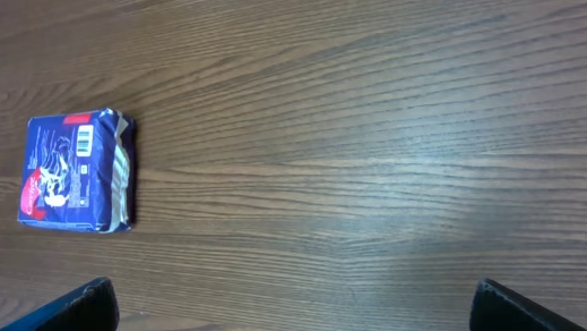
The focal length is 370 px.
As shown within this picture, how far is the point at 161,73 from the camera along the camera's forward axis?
1.425 feet

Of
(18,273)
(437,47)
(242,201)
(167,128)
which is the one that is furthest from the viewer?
(18,273)

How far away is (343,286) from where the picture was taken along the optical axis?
0.338 meters

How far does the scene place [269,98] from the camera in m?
0.382

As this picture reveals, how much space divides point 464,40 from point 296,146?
18.0 centimetres

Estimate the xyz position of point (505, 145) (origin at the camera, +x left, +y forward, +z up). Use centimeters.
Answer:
(-17.6, 30.5, 1.7)

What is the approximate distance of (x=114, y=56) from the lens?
1.518ft

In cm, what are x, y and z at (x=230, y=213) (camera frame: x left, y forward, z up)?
(6.6, 38.4, -5.0)

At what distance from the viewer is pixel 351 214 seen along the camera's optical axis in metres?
0.342

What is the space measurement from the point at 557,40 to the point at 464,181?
0.452 feet

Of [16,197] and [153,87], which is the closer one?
[153,87]

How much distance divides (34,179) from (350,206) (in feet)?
1.157

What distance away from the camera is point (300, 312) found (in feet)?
1.144

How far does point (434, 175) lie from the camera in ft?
1.053

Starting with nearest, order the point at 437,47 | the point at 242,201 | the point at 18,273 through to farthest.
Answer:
the point at 437,47 → the point at 242,201 → the point at 18,273

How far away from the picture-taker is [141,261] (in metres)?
0.417

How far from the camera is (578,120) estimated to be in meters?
0.289

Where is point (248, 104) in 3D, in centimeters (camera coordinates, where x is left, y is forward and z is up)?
(4.8, 39.0, 6.4)

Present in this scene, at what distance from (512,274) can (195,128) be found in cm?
33.5

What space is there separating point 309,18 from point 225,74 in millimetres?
108

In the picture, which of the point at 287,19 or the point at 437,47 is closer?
the point at 437,47

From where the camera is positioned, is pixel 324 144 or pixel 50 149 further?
pixel 50 149

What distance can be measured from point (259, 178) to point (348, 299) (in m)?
0.145
